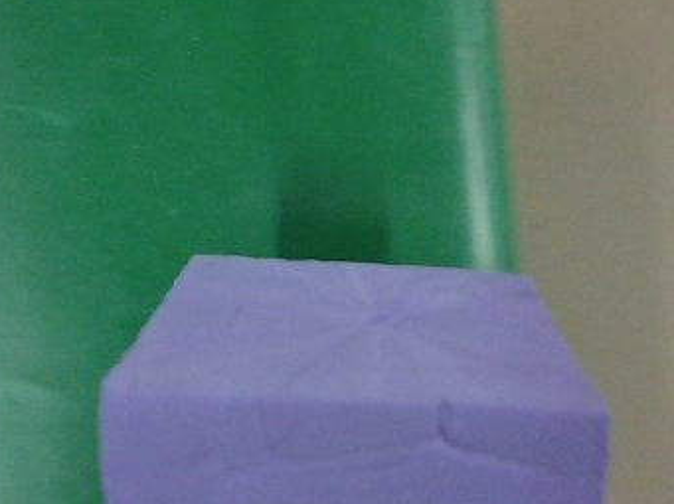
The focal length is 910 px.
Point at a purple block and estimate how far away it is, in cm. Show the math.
Position in the image: (356, 453)
Edge pixels: (103, 454), (605, 454)
Apparent size = 605 − 103 = 502 px
Physical size ≈ 6.4 cm
Depth = focal length × physical size ÷ apparent size = 910 × 6.4 ÷ 502 = 11.6 cm
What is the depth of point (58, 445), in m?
0.197
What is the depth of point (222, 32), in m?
0.180
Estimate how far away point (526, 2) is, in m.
0.244
